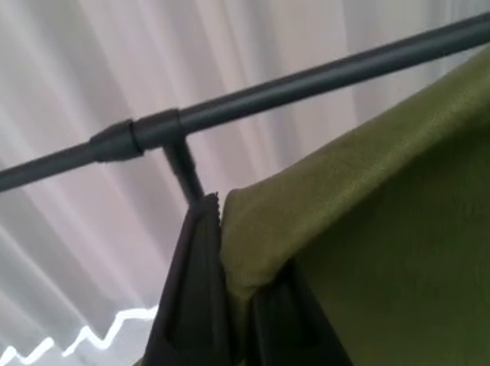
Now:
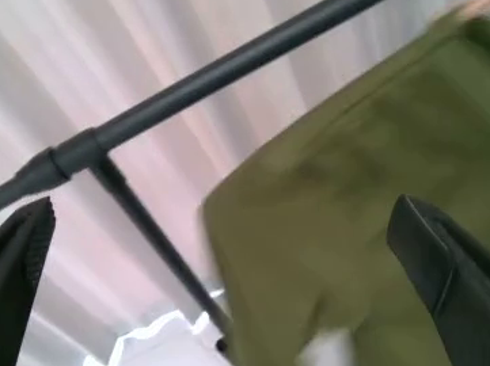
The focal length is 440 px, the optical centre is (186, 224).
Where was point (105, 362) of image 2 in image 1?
[101, 335]
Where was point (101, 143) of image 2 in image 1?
[183, 125]
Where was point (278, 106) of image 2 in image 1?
[330, 120]
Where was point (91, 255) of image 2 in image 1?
[111, 228]
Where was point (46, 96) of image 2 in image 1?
[105, 63]
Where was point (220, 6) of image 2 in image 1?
[298, 8]
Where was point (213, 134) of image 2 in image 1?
[259, 134]
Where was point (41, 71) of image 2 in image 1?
[106, 36]
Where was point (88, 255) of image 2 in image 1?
[109, 227]
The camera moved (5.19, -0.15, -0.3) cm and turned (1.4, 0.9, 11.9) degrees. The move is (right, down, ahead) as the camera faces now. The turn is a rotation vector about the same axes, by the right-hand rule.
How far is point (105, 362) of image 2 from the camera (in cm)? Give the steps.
In image 1: (101, 335)
Lens distortion: small
Corrected for the turn = (101, 335) rotated by (-1.4, -0.9, -11.9) degrees = (119, 363)
Shift in x = 119 - 105 = 14 px
Pixels from centre = 119 - 186 = -67 px
Depth = (focal length · move right - pixels from centre · move ahead) / shift = (440 · 5.19 - (-67) · (-0.3)) / 14 = (2283.6 - 20.1) / 14 = 2263.5 / 14 = 161.7 cm
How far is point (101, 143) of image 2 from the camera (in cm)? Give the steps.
In image 1: (183, 125)
Lens distortion: small
Corrected for the turn = (183, 125) rotated by (-1.4, -0.9, -11.9) degrees = (157, 140)
Shift in x = 157 - 101 = 56 px
Pixels from centre = 157 - 186 = -29 px
Depth = (focal length · move right - pixels from centre · move ahead) / shift = (440 · 5.19 - (-29) · (-0.3)) / 56 = (2283.6 - 8.7) / 56 = 2274.9 / 56 = 40.6 cm
